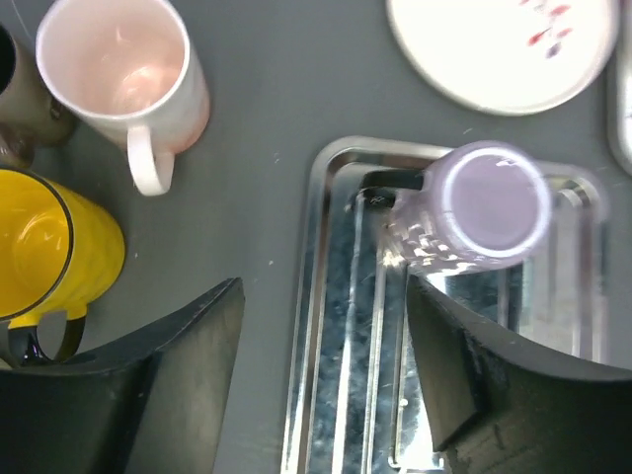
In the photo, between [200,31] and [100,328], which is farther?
[200,31]

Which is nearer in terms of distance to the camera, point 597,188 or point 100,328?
point 100,328

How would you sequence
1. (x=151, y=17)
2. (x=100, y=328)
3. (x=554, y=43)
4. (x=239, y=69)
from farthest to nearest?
(x=554, y=43)
(x=239, y=69)
(x=100, y=328)
(x=151, y=17)

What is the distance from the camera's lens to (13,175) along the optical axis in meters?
0.222

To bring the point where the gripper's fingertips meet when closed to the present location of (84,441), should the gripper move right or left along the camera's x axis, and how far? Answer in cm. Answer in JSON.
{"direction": "left", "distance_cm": 3.7}

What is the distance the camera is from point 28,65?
9.35 inches

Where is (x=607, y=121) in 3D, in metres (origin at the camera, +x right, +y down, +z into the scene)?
(0.264, -0.107, 0.351)

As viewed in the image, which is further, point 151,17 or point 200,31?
point 200,31

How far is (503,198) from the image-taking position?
0.240 metres

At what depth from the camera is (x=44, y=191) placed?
0.243 m

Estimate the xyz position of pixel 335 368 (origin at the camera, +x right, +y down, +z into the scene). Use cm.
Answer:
(1.1, 10.3, 30.4)

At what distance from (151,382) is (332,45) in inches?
12.93

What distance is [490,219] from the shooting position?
0.782 feet

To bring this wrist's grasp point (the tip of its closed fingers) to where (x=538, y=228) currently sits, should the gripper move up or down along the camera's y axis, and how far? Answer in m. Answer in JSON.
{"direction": "up", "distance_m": 0.025}

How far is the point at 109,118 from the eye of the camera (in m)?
0.220

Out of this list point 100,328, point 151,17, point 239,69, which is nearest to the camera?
point 151,17

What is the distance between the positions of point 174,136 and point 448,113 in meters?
0.229

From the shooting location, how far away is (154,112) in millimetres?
227

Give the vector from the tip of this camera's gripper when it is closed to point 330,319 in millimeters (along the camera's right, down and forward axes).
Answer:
(6, 46, 158)

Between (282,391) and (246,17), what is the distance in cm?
31.3

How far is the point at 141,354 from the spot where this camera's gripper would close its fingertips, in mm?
81

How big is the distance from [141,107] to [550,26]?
1.193 ft

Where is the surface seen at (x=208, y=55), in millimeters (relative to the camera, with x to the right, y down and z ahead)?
(-95, -153, 323)

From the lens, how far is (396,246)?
1.044 feet

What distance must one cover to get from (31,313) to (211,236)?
0.419ft

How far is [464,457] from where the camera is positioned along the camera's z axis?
8.6 centimetres

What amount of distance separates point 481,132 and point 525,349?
0.982ft
